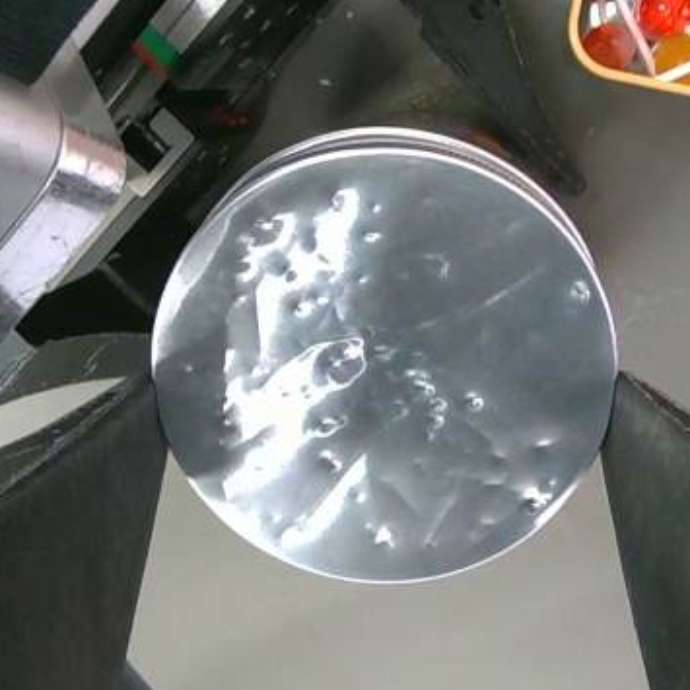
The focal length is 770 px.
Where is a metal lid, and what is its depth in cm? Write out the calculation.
Location: (387, 360)
Edge pixels: (253, 541), (521, 176)
Apparent span = √((521 - 253)² + (541 - 176)²) = 453 px
Real span ≈ 8.4 cm
Distance = focal length × real span / apparent span = 770 × 8.4 / 453 = 14.3 cm
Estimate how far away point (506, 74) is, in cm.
17.7
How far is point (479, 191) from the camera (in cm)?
12.6
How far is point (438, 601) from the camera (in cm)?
27.8
